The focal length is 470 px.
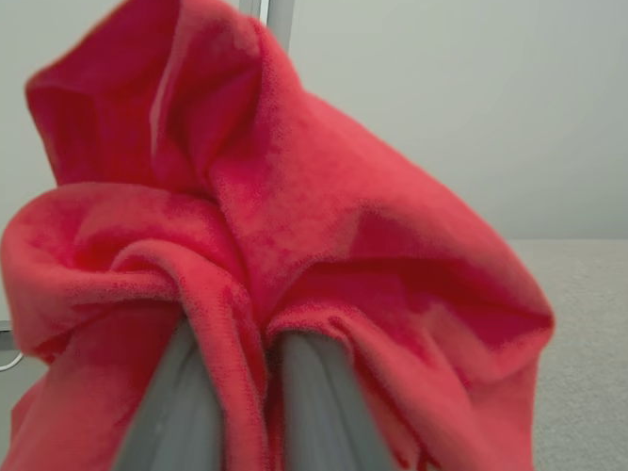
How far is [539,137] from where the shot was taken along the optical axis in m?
0.910

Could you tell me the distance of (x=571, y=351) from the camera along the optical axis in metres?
0.380

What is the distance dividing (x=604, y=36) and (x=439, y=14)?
13.24 inches

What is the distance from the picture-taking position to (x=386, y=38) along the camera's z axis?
718 millimetres

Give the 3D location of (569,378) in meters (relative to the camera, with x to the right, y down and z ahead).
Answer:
(0.181, 0.102, 0.352)

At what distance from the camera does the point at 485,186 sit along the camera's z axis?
92.6 centimetres

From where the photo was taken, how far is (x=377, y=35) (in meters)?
0.711

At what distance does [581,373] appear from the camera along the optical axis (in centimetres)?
36.0

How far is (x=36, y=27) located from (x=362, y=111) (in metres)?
0.494

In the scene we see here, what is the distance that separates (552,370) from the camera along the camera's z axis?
14.05 inches

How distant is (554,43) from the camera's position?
0.820 meters

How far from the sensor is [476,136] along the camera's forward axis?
0.860 m

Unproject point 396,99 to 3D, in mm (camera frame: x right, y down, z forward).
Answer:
(134, -225, 775)

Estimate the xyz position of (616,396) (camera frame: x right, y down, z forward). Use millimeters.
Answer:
(207, 111, 341)
